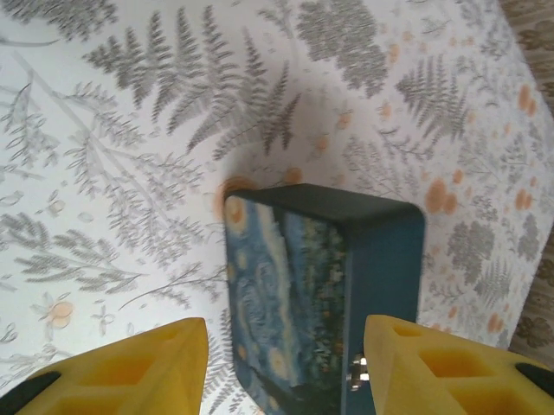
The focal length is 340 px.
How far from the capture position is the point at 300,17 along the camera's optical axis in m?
0.274

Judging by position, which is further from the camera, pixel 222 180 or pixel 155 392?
pixel 222 180

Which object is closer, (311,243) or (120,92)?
(311,243)

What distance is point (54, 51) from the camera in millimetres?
187

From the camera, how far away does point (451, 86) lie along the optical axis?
1.363ft

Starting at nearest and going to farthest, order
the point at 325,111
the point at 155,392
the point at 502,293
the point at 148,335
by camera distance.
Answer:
the point at 155,392, the point at 148,335, the point at 325,111, the point at 502,293

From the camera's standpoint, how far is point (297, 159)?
0.299 m

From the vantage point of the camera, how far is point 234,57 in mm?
248

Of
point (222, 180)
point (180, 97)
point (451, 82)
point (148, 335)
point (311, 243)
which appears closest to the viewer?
point (148, 335)

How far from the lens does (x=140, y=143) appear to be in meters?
0.222

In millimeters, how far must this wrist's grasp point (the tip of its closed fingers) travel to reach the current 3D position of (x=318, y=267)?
93

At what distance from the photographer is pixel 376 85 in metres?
0.339

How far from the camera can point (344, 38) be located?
0.998 feet

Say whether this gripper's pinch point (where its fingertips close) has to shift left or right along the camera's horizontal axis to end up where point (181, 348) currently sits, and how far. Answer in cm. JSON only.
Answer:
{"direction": "left", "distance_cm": 2.3}

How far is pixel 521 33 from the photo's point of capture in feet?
1.621

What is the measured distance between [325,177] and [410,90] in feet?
0.500

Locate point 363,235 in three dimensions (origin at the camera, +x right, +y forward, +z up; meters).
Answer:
(0.043, 0.174, -0.014)

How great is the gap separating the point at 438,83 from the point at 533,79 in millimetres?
276

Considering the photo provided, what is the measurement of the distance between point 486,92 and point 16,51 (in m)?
0.522

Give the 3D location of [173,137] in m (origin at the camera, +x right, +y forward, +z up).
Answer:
(-0.074, 0.234, 0.049)

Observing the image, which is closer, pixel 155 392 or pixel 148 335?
pixel 155 392

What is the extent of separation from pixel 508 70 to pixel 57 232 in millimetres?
594

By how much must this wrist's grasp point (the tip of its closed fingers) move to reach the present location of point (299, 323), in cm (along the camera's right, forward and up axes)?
(1.0, 11.2, -3.6)

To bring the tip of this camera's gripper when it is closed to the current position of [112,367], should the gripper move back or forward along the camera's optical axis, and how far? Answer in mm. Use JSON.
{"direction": "back", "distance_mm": 23}

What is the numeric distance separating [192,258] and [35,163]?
0.388 ft

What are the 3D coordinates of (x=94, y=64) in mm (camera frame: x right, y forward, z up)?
(-111, 199, 86)

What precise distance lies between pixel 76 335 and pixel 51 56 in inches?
6.79
